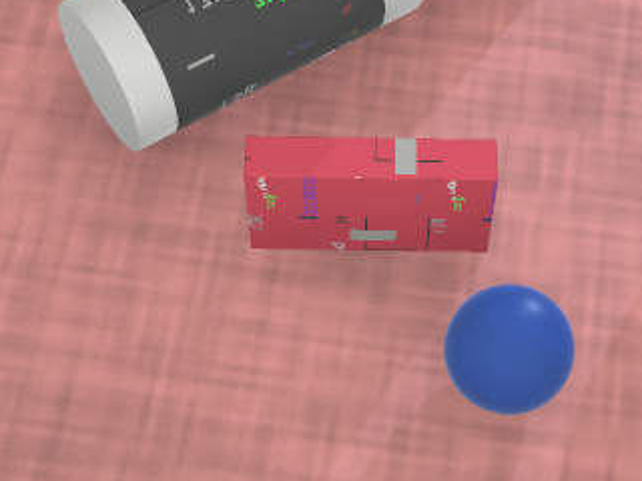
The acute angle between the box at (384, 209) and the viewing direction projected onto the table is 87°.
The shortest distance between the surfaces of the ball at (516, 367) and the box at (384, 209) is 3 cm.
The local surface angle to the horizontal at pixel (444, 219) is 90°.
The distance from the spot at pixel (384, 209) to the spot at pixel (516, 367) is 8 cm.
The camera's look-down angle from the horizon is 59°.
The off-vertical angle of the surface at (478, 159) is 90°.
